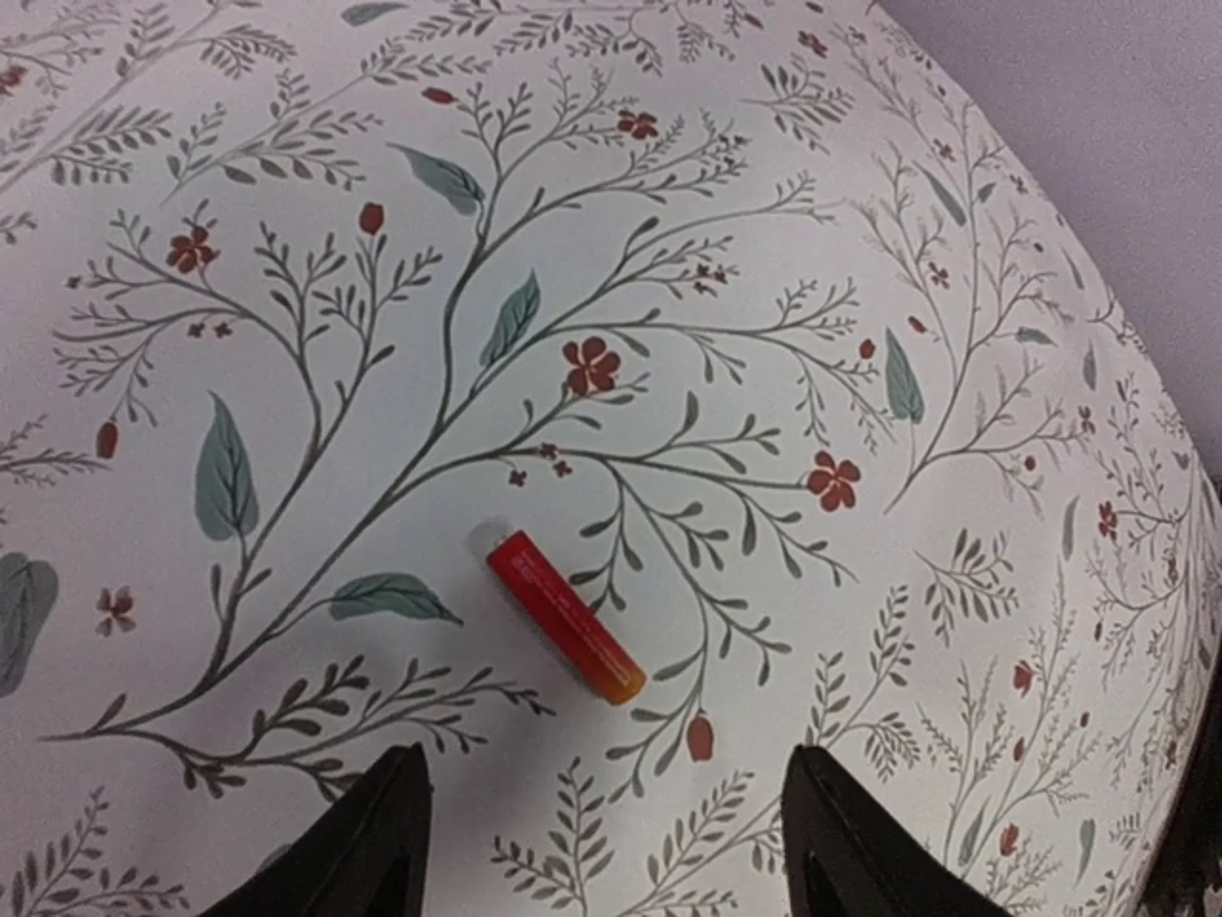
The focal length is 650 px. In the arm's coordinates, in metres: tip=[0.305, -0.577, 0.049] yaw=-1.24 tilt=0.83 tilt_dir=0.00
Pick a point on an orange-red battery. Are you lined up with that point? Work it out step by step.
Orange-red battery: pixel (520, 564)
Going straight down, the gripper lands at: (542, 753)
Gap right in the picture ≈ -0.008 m
Gap up in the picture ≈ 0.040 m
Picture right, in the arm's axes = (cos(yaw), sin(yaw)) = (cos(-1.24), sin(-1.24)) = (0.325, -0.946)
Picture up, in the arm's axes = (-sin(yaw), cos(yaw)) = (0.946, 0.325)
Move = gap right · picture right + gap up · picture up = -0.008 · (0.325, -0.946) + 0.040 · (0.946, 0.325) = (0.035, 0.021) m
Goal = tip + move = (0.305, -0.577) + (0.035, 0.021) = (0.340, -0.556) m
Length of the move = √(0.035² + 0.021²) = 0.041 m
Lined up (within 0.02 m)? 0.041 ≥ 0.02, so no
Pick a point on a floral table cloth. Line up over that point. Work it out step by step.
Floral table cloth: pixel (690, 287)
Going straight down, the gripper lands at: (542, 753)
Gap right in the picture ≈ 0.037 m
Gap up in the picture ≈ 0.121 m
Picture right, in the arm's axes = (cos(yaw), sin(yaw)) = (cos(-1.24), sin(-1.24)) = (0.325, -0.946)
Picture up, in the arm's axes = (-sin(yaw), cos(yaw)) = (0.946, 0.325)
Move = gap right · picture right + gap up · picture up = 0.037 · (0.325, -0.946) + 0.121 · (0.946, 0.325) = (0.126, 0.004) m
Goal = tip + move = (0.305, -0.577) + (0.126, 0.004) = (0.431, -0.573) m
Length of the move = √(0.126² + 0.004²) = 0.126 m
Lined up before the move (within 0.02 m)? 0.126 ≥ 0.02, so no
